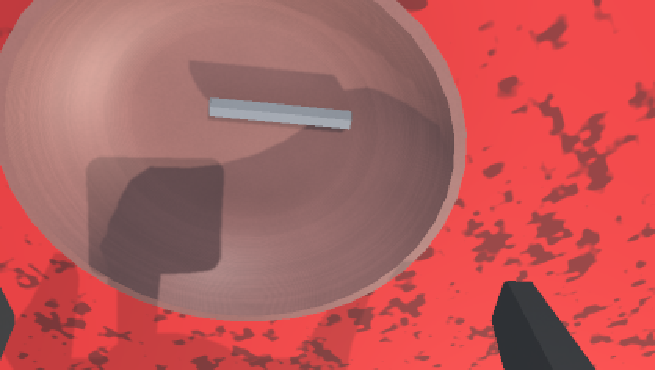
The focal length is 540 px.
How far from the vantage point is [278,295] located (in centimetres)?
17.9

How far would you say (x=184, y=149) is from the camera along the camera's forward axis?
0.162m

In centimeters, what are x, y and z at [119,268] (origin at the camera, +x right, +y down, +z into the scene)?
(-6.4, 2.6, 16.6)

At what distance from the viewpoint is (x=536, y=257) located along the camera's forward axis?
0.201 meters

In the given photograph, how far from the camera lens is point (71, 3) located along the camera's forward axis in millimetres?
117

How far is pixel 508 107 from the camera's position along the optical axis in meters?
0.162

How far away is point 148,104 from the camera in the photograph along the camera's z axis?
152mm

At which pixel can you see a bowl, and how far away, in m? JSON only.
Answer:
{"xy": [215, 182], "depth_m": 0.170}

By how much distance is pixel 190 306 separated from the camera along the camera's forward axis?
17.4 centimetres

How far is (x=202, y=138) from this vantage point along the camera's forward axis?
160 millimetres
